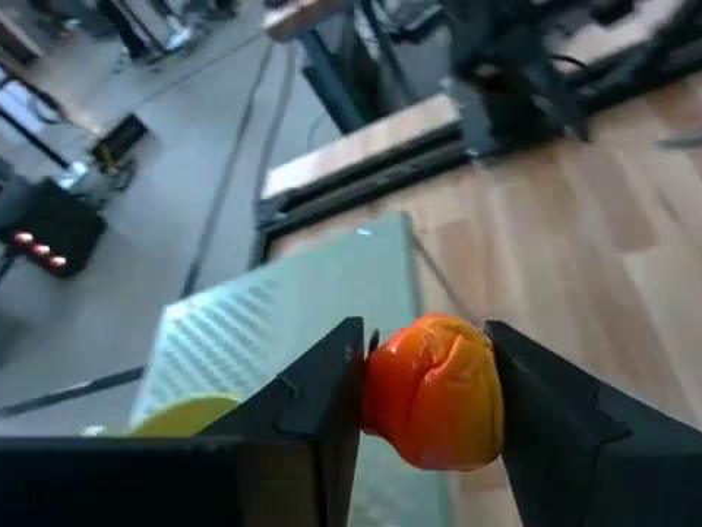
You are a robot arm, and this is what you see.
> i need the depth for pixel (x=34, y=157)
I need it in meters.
I'd say 4.38 meters.
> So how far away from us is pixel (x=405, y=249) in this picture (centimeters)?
Approximately 32 centimeters.
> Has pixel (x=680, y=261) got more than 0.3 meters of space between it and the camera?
Yes.
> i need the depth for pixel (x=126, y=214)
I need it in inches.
Pixel (x=126, y=214) sits about 145 inches away.
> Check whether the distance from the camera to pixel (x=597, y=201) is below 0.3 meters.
No.
